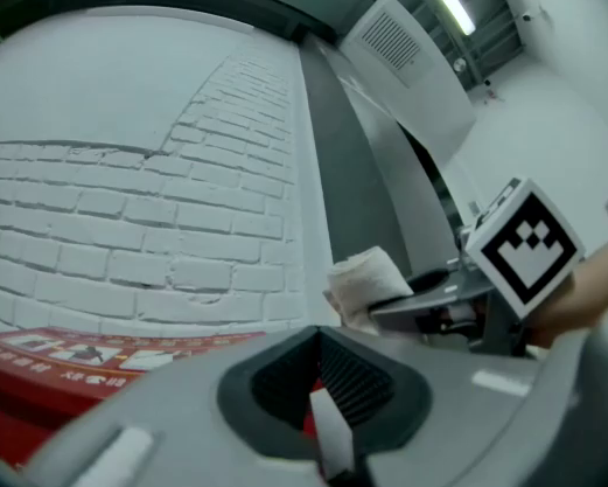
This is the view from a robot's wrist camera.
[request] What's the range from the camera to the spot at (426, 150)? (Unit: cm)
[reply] about 222.4 centimetres
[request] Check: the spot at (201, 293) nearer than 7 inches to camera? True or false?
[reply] false
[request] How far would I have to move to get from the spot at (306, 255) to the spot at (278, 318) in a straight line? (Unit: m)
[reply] about 0.166 metres
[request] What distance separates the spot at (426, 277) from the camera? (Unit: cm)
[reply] about 17.7 centimetres
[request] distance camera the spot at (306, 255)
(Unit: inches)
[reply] about 17.3 inches
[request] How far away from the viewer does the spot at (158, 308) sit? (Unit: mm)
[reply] about 252 millimetres
